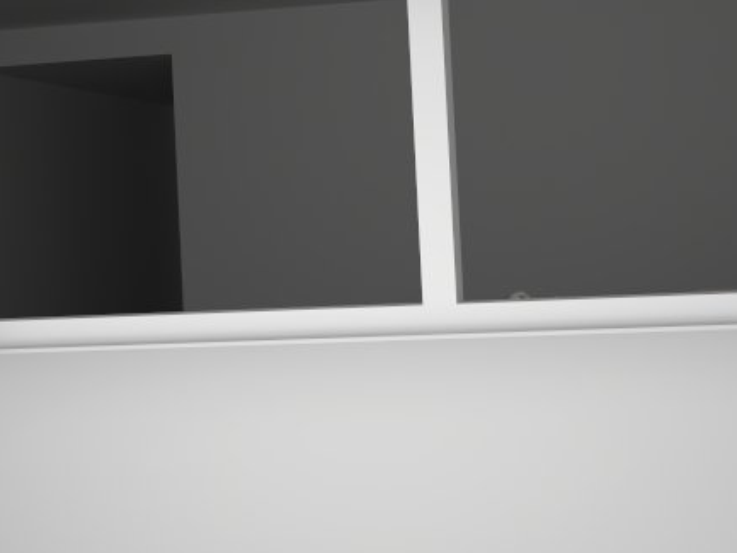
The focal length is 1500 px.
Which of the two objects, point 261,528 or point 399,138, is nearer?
point 261,528

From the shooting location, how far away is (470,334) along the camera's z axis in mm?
3503

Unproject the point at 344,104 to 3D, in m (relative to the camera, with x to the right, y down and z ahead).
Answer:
(-0.15, -1.08, 9.34)

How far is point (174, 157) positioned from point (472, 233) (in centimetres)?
521

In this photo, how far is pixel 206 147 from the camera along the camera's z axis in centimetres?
954

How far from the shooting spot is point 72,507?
4.07 meters

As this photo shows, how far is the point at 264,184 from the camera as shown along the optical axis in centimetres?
948

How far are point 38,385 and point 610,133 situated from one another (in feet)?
18.3

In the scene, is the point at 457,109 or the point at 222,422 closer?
the point at 222,422

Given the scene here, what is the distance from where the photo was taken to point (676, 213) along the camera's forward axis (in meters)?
8.95

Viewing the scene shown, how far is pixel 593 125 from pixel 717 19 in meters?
0.96

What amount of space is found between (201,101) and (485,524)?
6118mm

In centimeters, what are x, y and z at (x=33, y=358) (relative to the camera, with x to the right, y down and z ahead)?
(-91, 22, 407)

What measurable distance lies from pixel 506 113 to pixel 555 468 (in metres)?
5.55

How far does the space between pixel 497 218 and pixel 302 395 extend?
538cm

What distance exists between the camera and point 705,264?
8933 millimetres

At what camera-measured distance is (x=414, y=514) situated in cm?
388

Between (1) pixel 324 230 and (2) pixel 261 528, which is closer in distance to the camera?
(2) pixel 261 528

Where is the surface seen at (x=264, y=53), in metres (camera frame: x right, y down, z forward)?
(-0.66, -1.41, 9.43)

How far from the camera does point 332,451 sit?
12.8ft

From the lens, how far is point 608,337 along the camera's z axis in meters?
3.75
